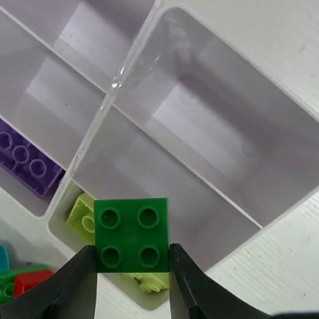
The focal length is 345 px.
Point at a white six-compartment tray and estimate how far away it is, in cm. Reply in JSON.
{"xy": [120, 83], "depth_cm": 15.3}
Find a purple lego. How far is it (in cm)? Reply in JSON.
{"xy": [21, 157], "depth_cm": 25.1}
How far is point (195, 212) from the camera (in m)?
0.28
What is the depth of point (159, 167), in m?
0.27
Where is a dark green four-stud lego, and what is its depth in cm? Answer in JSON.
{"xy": [132, 234], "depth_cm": 14.3}
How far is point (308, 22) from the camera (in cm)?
23.7
